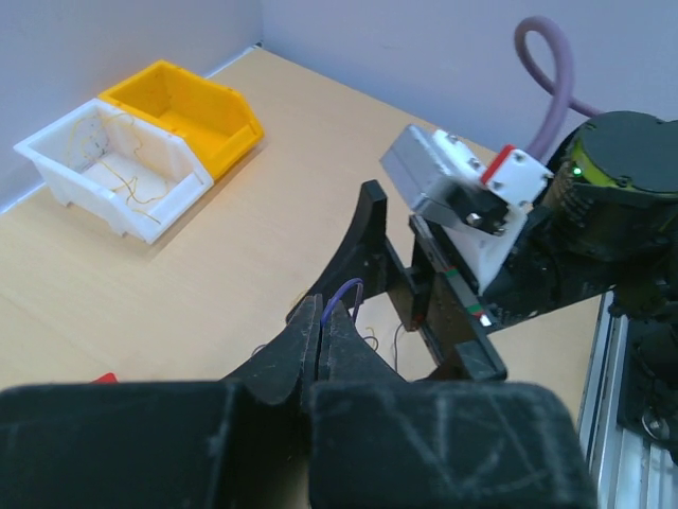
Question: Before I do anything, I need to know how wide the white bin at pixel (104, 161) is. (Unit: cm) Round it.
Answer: approximately 14 cm

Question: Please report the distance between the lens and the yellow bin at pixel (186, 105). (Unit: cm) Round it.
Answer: approximately 62 cm

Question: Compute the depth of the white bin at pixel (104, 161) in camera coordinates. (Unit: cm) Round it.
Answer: approximately 56 cm

